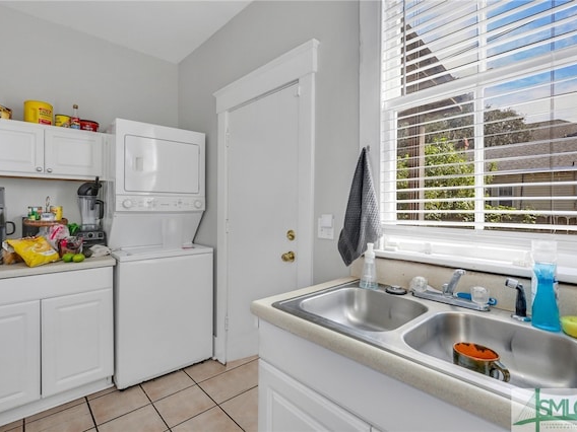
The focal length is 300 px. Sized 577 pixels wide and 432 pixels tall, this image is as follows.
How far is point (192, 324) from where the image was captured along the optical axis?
2.46 m

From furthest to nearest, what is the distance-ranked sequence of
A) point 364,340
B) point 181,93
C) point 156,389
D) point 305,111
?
point 181,93
point 156,389
point 305,111
point 364,340

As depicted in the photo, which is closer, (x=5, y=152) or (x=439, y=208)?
(x=439, y=208)

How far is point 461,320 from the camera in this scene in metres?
1.03

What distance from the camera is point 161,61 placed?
3060 millimetres

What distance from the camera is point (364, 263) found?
1434mm

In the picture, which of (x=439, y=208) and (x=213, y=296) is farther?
(x=213, y=296)

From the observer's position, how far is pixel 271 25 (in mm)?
2046

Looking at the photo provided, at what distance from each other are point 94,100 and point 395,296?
9.64 ft

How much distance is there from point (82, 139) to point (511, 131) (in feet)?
9.07

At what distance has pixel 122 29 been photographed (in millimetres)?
2572

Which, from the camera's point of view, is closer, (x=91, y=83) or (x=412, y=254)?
(x=412, y=254)

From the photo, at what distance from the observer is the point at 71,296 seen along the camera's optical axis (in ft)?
6.55

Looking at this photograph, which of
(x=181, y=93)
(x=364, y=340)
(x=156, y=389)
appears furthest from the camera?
(x=181, y=93)

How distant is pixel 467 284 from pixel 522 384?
36 cm

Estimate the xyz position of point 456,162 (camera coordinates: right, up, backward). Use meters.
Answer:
(0.72, 0.23, -1.28)

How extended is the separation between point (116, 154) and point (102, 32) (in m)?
1.28

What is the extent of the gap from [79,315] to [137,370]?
22.5 inches

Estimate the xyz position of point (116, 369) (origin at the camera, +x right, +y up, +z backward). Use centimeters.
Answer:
(-124, -111, -218)

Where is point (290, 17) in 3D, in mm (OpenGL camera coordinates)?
(10, 1264, -1912)

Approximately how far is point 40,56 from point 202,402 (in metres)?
2.94

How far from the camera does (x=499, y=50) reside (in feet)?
3.86

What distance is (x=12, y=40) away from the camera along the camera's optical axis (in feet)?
7.64
